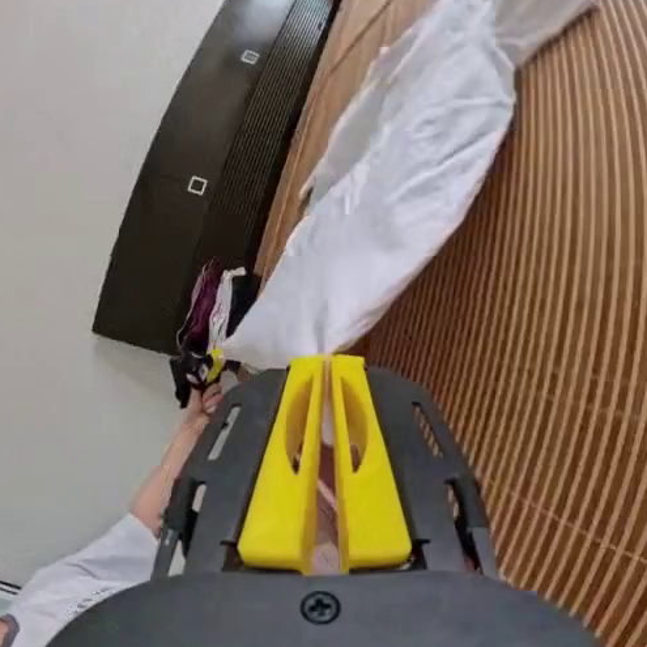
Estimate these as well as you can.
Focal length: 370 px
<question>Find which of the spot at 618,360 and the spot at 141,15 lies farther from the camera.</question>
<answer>the spot at 141,15</answer>
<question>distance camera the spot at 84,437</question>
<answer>1.60 metres</answer>
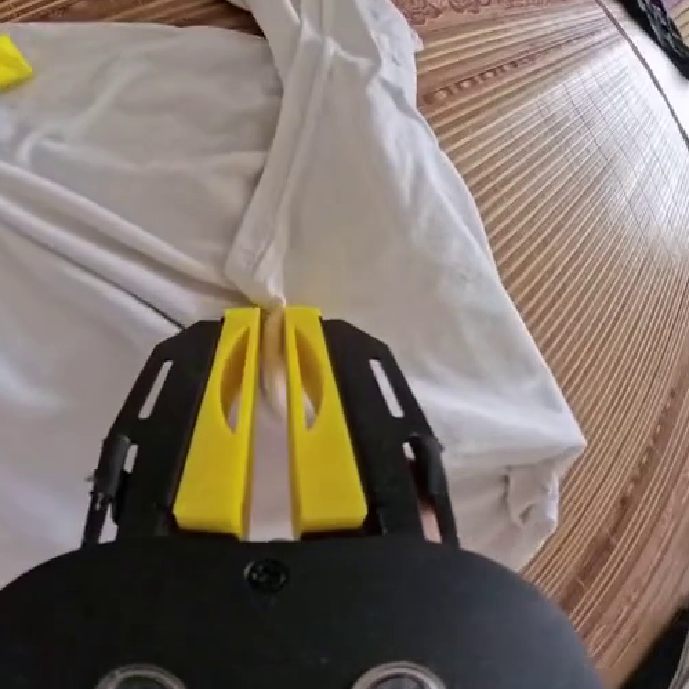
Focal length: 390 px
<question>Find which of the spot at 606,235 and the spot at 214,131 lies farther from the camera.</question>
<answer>the spot at 606,235</answer>
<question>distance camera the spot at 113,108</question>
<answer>0.19 metres</answer>
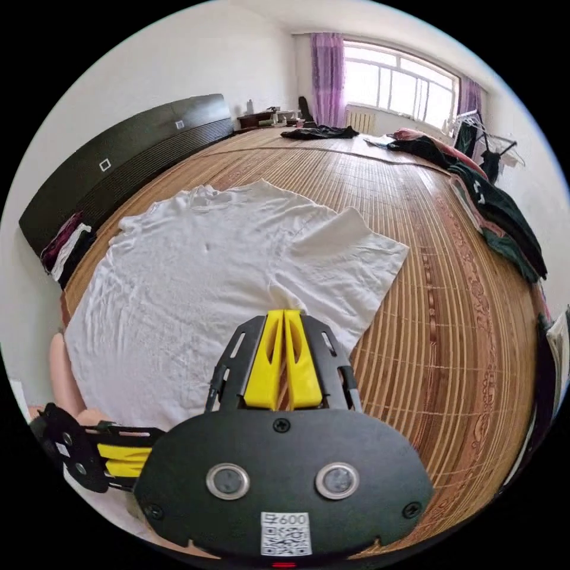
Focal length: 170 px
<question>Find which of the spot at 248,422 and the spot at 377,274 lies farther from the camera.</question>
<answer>the spot at 377,274</answer>
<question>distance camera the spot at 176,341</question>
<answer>0.22 metres</answer>
